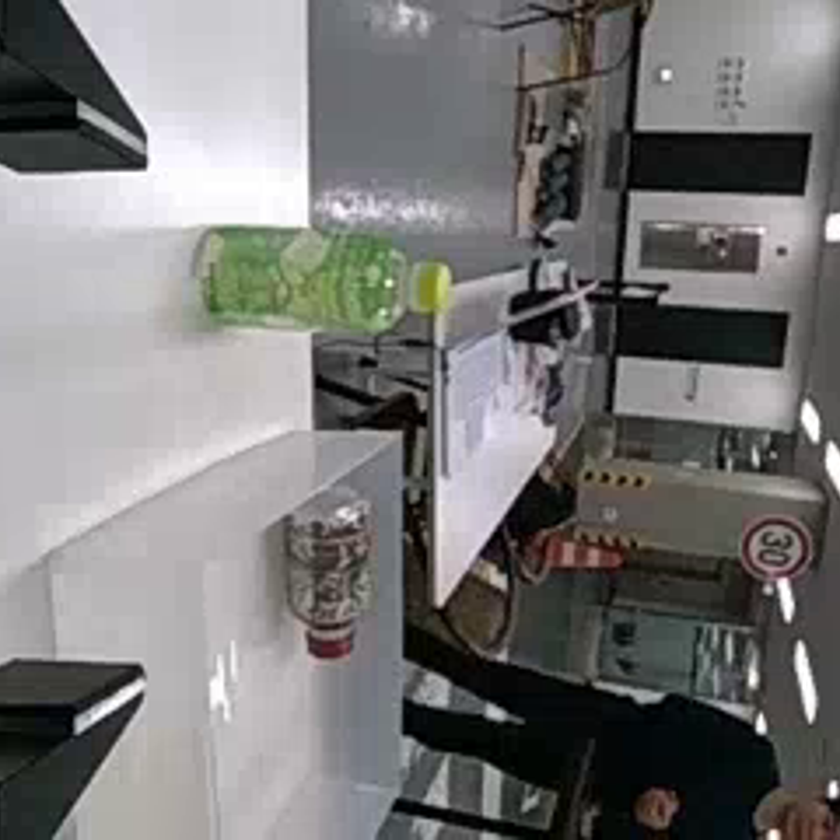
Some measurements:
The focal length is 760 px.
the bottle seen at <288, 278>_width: 0.054 m
